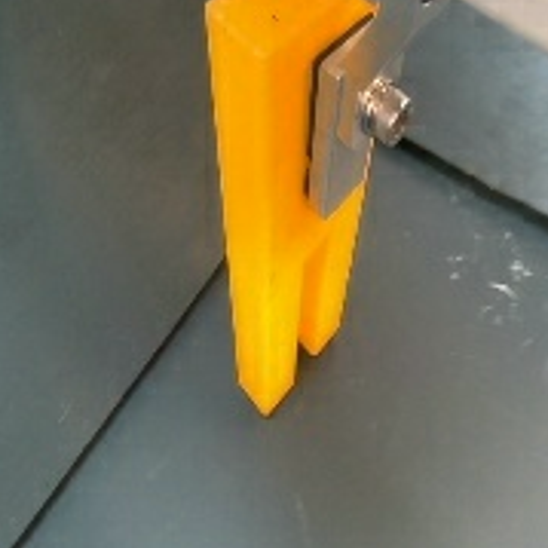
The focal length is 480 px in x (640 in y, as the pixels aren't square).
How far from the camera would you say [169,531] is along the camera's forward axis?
0.21 m

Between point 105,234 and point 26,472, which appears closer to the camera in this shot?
point 26,472

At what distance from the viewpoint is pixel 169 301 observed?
0.25 m

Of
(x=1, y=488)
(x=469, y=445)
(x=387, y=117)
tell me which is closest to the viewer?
(x=387, y=117)

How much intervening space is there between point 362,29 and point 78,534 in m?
0.19

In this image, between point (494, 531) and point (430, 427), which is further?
point (430, 427)

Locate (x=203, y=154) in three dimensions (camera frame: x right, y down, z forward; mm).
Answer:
(-38, -49, 258)

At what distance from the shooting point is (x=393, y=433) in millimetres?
227

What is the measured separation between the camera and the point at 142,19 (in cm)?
23.6

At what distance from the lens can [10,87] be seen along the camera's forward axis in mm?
201

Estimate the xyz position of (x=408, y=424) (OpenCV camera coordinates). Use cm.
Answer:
(6.4, 5.3, 22.8)

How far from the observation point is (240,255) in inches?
6.51

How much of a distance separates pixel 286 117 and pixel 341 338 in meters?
0.14

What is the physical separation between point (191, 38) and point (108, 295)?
0.364 ft

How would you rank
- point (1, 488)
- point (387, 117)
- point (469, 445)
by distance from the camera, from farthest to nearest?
point (469, 445) > point (1, 488) > point (387, 117)

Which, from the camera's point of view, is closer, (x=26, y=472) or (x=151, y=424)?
(x=26, y=472)

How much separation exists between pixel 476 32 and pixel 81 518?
285 mm

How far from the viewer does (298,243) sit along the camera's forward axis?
164 millimetres

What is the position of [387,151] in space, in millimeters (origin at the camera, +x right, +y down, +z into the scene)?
(73, -59, 307)

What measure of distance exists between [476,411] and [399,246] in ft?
0.26

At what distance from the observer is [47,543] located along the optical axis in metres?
0.21

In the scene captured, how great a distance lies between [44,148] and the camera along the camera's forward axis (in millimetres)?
209
